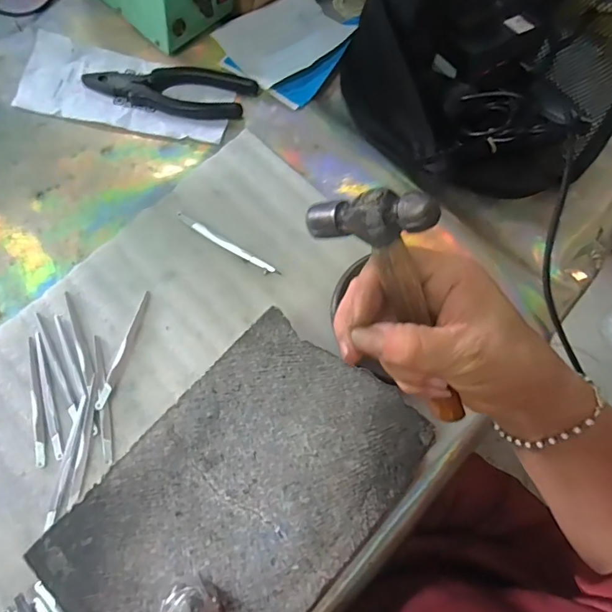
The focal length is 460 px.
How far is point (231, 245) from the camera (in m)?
0.40
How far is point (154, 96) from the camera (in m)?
0.44
